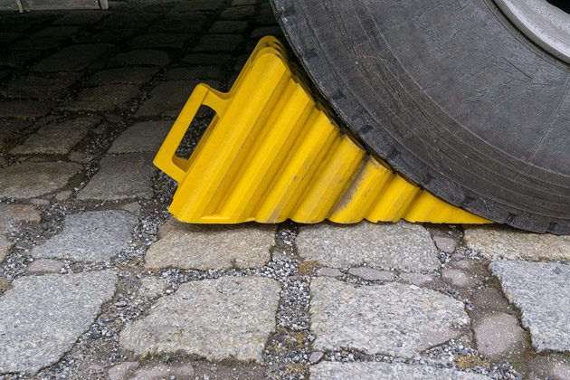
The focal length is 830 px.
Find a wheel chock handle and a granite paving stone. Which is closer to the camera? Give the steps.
Wheel chock handle: at (182, 128), depth ≈ 110.5 cm
Granite paving stone: at (208, 321), depth ≈ 94.8 cm
Comparison: 94.8 < 110.5
Closer to the camera: granite paving stone
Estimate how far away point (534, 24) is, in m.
1.011
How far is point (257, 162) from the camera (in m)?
1.081
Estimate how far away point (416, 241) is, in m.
1.096
